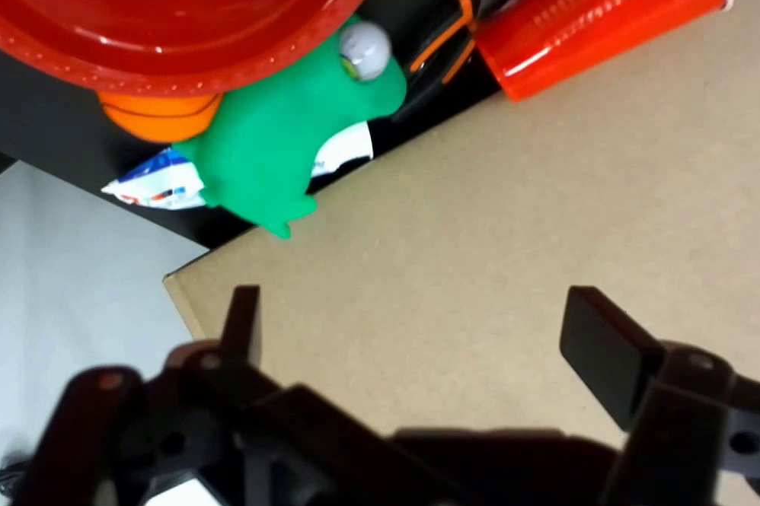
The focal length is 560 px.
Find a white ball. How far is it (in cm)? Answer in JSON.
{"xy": [365, 51], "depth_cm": 27.4}
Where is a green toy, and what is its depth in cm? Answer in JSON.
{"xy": [271, 132], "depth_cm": 29.3}
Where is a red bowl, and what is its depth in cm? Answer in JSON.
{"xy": [161, 49], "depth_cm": 24.6}
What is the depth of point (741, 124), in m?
0.313
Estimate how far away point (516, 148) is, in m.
0.355
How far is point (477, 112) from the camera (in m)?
0.363
